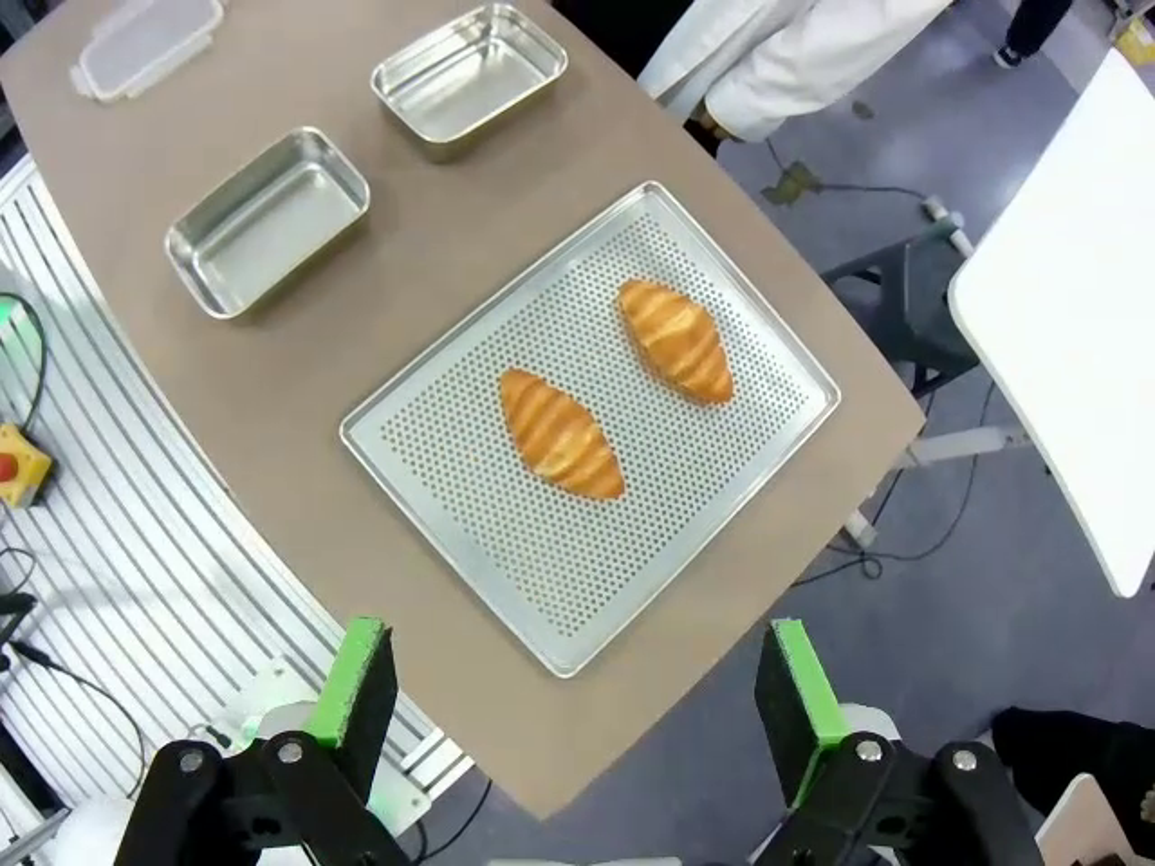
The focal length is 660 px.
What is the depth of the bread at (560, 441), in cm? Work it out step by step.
Actual span: about 13.2 cm
Opposite edges: (517, 371), (595, 499)
Span in the image = sqrt((595 - 517)^2 + (499 - 371)^2) = 150 px
Distance from the camera = focal length * actual span / span in the image = 660 * 13.2 / 150 = 58.1 cm
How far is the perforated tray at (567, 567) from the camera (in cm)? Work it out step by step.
Actual span: about 30.9 cm
Opposite edges: (489, 299), (707, 542)
Span in the image = sqrt((707 - 489)^2 + (542 - 299)^2) = 326 px
Distance from the camera = focal length * actual span / span in the image = 660 * 30.9 / 326 = 62.6 cm
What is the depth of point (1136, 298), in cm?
82.8
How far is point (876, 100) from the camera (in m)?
1.848
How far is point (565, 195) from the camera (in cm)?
63.5
